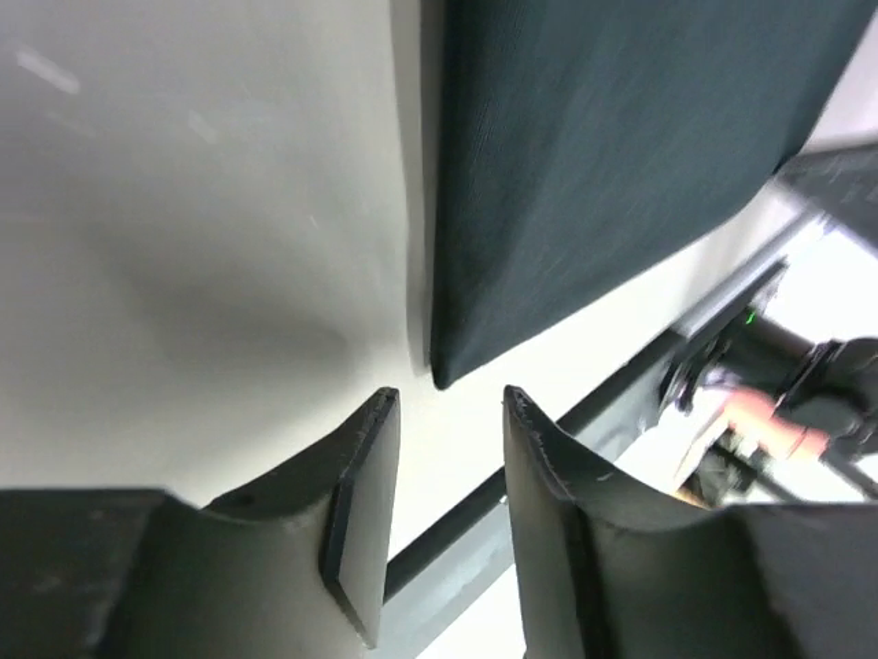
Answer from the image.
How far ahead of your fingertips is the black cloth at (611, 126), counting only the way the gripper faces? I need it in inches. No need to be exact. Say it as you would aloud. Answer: Three inches
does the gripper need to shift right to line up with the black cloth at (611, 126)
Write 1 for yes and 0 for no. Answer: 1
